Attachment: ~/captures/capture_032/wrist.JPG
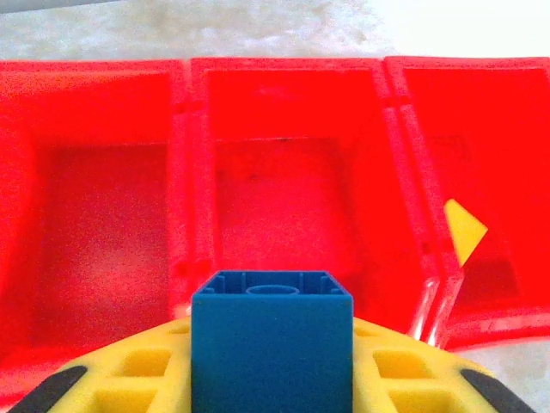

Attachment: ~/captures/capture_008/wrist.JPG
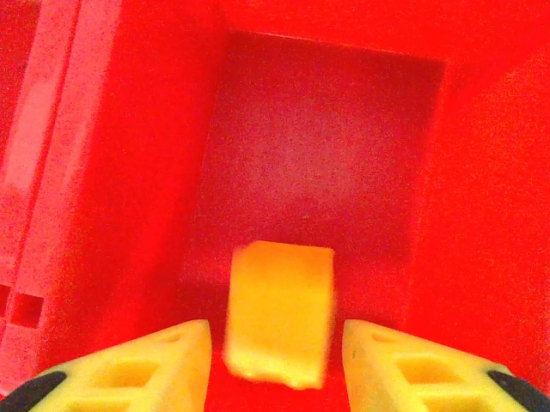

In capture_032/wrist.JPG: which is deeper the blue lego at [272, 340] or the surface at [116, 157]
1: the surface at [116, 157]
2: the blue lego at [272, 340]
1
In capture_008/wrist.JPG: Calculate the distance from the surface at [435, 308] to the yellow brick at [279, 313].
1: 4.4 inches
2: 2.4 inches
2
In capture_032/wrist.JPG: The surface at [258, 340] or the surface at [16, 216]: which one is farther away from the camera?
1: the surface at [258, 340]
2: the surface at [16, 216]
2
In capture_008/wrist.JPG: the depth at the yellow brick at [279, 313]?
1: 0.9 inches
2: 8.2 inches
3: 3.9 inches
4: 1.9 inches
3
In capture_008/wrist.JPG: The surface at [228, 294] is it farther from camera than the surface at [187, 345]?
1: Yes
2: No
1
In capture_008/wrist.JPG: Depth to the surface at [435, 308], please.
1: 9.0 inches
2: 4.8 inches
2
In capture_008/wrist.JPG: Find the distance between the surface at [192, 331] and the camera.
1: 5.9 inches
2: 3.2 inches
2
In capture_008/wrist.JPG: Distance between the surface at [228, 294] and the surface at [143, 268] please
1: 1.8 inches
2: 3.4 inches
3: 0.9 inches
1
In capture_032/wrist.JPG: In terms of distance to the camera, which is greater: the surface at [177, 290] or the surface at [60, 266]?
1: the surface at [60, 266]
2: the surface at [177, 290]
1
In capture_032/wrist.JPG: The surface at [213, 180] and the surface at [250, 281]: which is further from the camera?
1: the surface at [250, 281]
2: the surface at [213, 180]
2
